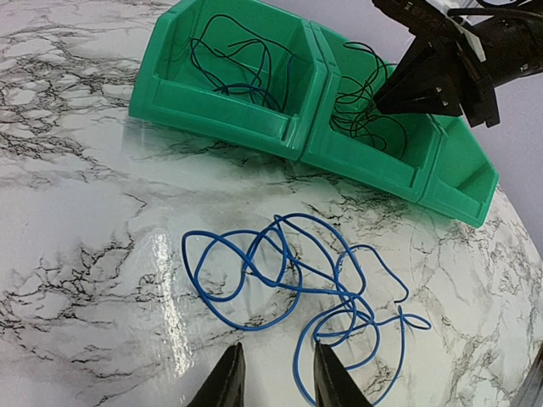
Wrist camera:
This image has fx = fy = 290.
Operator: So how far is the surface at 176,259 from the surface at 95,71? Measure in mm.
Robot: The segment joining the surface at 176,259 and the surface at 95,71 has a length of 197 millimetres.
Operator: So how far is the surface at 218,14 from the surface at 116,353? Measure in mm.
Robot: The segment joining the surface at 218,14 and the surface at 116,353 has a length of 303 millimetres.
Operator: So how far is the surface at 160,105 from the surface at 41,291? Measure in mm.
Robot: The segment joining the surface at 160,105 and the surface at 41,291 has a length of 128 millimetres.
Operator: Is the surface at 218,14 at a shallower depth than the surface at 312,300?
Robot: nope
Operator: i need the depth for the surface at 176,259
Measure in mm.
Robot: The distance from the camera to the surface at 176,259 is 149 millimetres.
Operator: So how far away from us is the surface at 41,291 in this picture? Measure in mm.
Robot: The surface at 41,291 sits 105 millimetres from the camera.
